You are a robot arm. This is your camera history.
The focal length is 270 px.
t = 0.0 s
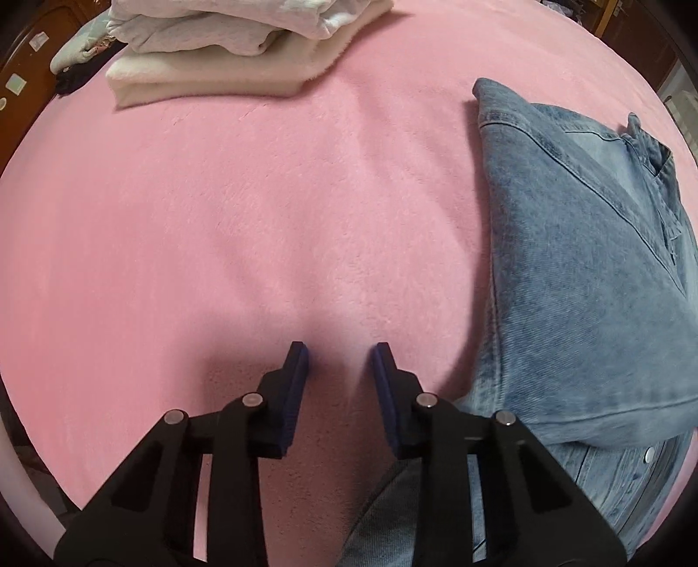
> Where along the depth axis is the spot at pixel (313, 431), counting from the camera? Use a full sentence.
The distance between the lens and the spot at pixel (313, 431) is 103 millimeters.
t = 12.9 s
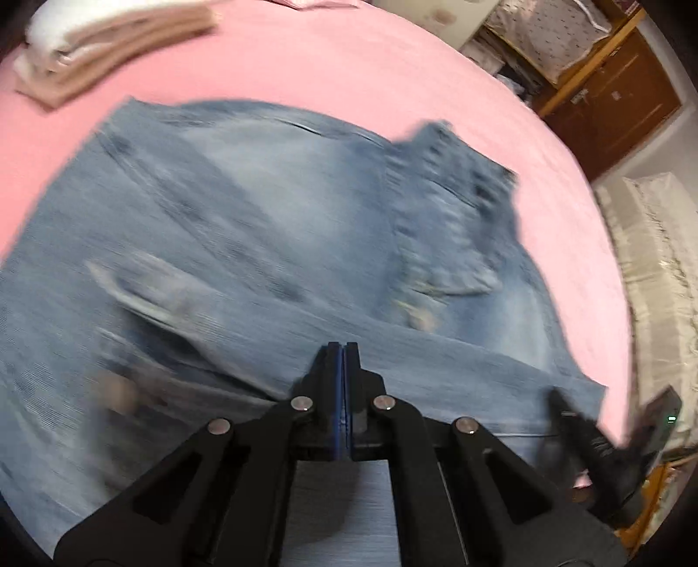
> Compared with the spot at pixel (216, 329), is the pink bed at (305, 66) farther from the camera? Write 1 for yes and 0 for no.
1
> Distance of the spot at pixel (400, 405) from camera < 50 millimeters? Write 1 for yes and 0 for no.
0
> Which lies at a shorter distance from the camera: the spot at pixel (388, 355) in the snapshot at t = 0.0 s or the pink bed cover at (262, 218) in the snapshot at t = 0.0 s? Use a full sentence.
Between the spot at pixel (388, 355) in the snapshot at t = 0.0 s and the pink bed cover at (262, 218) in the snapshot at t = 0.0 s, the one more in the foreground is the spot at pixel (388, 355) in the snapshot at t = 0.0 s.
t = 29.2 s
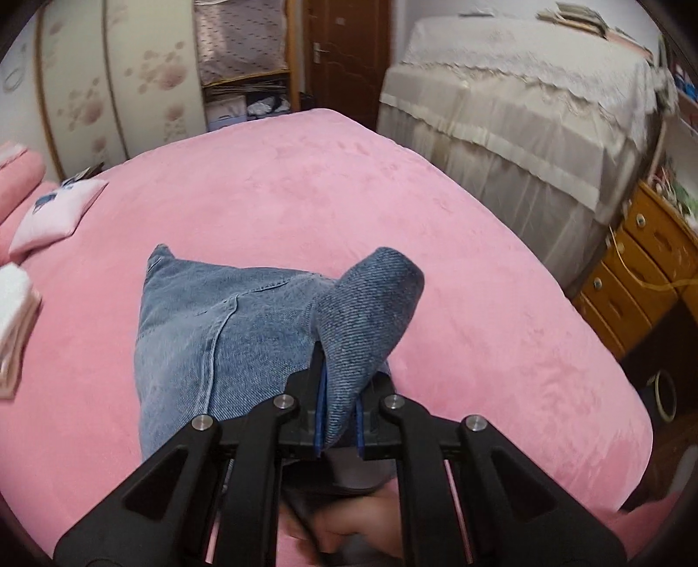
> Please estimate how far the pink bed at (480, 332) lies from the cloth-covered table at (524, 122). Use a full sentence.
The distance separating the pink bed at (480, 332) and the cloth-covered table at (524, 122) is roughly 1007 millimeters.
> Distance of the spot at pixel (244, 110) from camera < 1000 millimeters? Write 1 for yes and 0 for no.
0
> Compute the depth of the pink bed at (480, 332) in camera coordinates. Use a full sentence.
Seen from the camera, the pink bed at (480, 332) lies at a depth of 313 millimeters.
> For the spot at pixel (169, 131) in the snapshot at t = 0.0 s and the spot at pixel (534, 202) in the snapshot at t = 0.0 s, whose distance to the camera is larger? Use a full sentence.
From the camera's viewpoint, the farther of the spot at pixel (169, 131) in the snapshot at t = 0.0 s and the spot at pixel (534, 202) in the snapshot at t = 0.0 s is the spot at pixel (169, 131) in the snapshot at t = 0.0 s.
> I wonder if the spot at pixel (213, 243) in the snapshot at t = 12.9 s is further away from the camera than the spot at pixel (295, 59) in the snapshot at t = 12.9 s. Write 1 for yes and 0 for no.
0
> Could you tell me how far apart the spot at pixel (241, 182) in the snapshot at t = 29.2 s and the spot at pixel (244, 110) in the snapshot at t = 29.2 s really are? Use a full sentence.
The spot at pixel (241, 182) in the snapshot at t = 29.2 s and the spot at pixel (244, 110) in the snapshot at t = 29.2 s are 2112 millimeters apart.
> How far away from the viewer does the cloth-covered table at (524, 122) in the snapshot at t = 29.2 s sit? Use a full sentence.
From the lens, the cloth-covered table at (524, 122) in the snapshot at t = 29.2 s is about 780 millimeters away.
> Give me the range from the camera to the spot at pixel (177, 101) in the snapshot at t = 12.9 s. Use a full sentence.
The spot at pixel (177, 101) in the snapshot at t = 12.9 s has a depth from the camera of 157 millimeters.
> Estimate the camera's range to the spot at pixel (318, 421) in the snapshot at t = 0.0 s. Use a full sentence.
The range from the camera to the spot at pixel (318, 421) in the snapshot at t = 0.0 s is 104 millimeters.
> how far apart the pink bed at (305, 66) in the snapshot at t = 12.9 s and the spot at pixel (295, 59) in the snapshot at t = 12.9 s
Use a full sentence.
In the real scene, the pink bed at (305, 66) in the snapshot at t = 12.9 s and the spot at pixel (295, 59) in the snapshot at t = 12.9 s are separated by 21 millimeters, point to point.
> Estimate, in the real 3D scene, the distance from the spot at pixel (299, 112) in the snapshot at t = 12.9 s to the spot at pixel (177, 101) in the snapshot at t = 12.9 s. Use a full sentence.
The straight-line distance between the spot at pixel (299, 112) in the snapshot at t = 12.9 s and the spot at pixel (177, 101) in the snapshot at t = 12.9 s is 111 millimeters.
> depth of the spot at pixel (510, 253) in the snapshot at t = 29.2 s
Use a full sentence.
The photo places the spot at pixel (510, 253) in the snapshot at t = 29.2 s at a depth of 422 millimeters.
